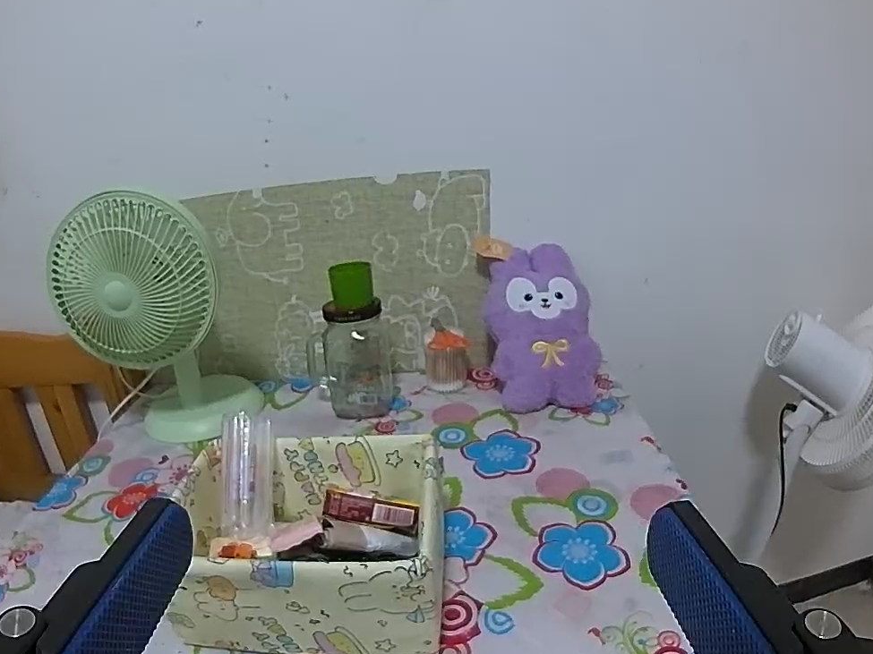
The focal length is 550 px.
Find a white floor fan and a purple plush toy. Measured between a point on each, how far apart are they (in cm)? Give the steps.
White floor fan: at (868, 382), depth ≈ 58.4 cm
Purple plush toy: at (534, 310), depth ≈ 67.2 cm
Difference in the image plane ≈ 49.6 cm
Depth difference = 67.2 - 58.4 = 8.8 cm
Distance = sqrt(difference in the image plane^2 + depth difference^2) = sqrt(49.6^2 + 8.8^2) = 50.4 cm
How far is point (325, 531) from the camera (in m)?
0.374
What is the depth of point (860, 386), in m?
0.591
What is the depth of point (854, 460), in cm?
56.2
